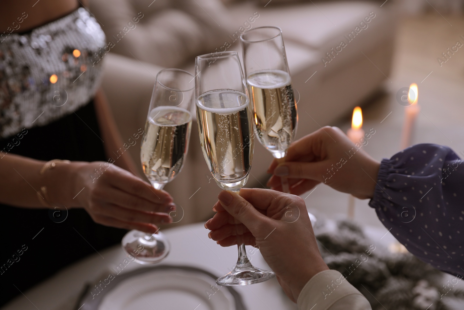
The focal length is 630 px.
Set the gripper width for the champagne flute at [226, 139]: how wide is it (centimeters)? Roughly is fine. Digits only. 5
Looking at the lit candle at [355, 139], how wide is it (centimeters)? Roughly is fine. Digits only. 2
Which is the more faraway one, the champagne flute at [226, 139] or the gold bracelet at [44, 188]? gold bracelet
